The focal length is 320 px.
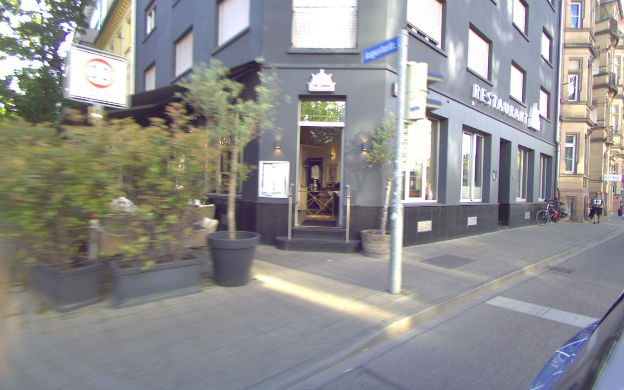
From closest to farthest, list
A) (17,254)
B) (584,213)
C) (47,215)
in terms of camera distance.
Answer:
(17,254) → (47,215) → (584,213)

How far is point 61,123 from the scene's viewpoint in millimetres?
6708

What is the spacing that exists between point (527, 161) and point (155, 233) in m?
16.6

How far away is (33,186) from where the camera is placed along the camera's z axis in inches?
145

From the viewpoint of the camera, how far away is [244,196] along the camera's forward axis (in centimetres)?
778

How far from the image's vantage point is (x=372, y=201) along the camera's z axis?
23.5 ft

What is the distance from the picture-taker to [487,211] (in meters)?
10.7

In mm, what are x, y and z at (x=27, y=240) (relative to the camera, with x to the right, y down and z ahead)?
(-3254, 556, 3741)

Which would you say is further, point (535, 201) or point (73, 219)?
point (535, 201)

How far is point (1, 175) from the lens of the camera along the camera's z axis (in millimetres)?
3181

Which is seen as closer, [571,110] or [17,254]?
[17,254]

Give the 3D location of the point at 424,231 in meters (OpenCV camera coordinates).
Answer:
(2.99, 1.00, 8.26)

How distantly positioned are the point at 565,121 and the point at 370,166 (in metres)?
16.9

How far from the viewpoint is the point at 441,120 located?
30.4ft

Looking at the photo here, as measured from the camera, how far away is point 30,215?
3.56 metres

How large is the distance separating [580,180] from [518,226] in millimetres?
8160

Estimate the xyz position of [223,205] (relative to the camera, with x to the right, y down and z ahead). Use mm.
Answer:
(-2248, 372, 8612)

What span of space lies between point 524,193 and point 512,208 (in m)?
2.77

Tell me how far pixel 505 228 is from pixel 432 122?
18.5 ft

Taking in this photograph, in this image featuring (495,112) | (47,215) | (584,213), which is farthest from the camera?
(584,213)

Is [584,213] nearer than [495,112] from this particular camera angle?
No

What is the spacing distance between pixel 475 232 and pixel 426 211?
11.1 ft

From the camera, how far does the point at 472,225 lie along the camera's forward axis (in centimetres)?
1019
